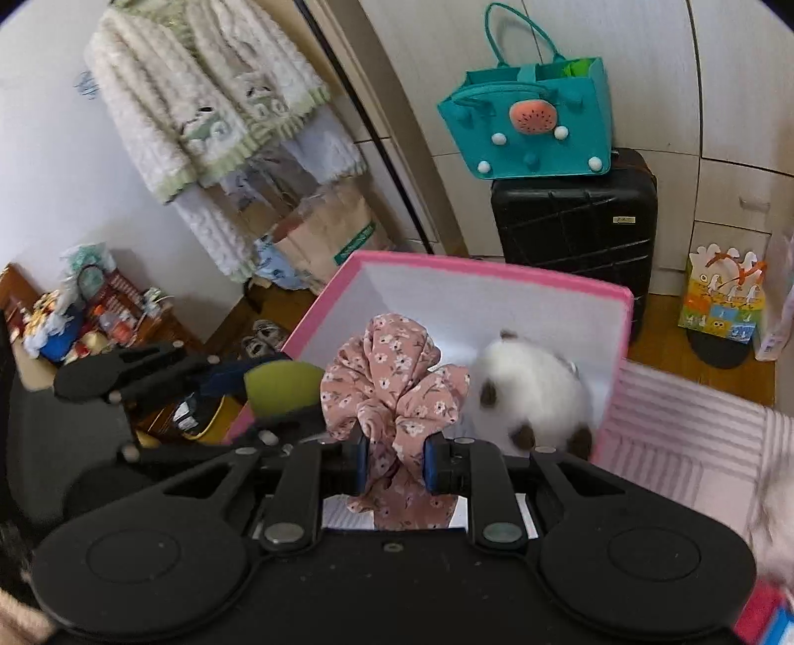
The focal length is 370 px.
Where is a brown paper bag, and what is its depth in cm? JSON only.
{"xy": [335, 223], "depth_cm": 111.2}
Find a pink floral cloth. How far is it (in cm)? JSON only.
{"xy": [378, 384], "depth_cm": 14.7}
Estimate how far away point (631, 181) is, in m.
0.550
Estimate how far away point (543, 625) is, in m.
0.035
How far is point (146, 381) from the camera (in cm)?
15.9
